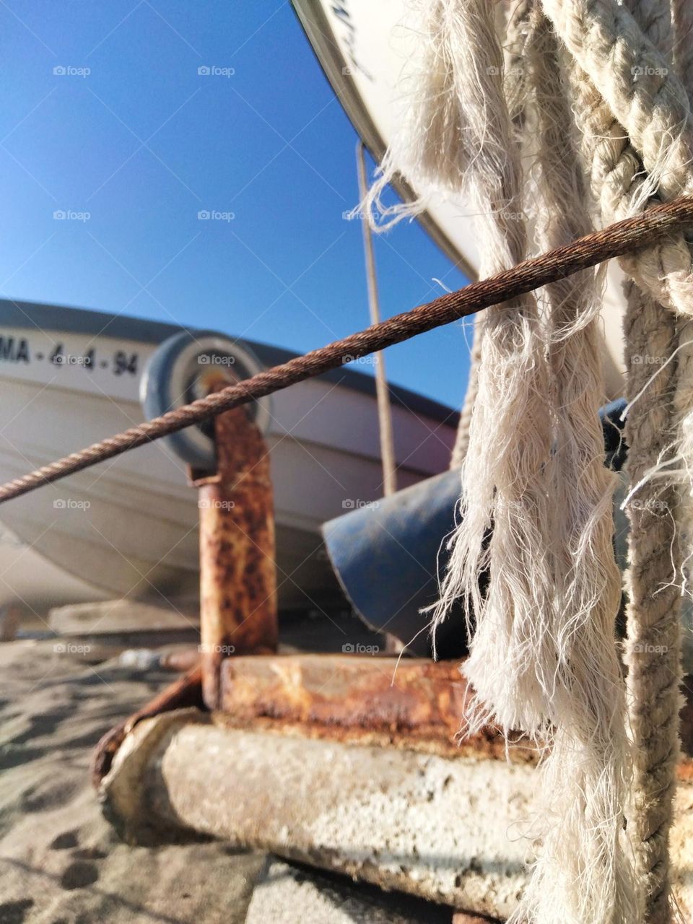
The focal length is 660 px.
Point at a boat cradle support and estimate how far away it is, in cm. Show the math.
Location: (234, 550)
Edges: (215, 708), (227, 381)
Span in the image = sqrt((227 - 215)^2 + (708 - 381)^2) = 327 px
True span ≈ 34.0 cm
Distance from the camera = focal length * true span / span in the image = 660 * 34.0 / 327 = 68.6 cm
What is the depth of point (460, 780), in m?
0.429
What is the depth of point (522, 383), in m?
0.291
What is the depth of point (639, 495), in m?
0.304
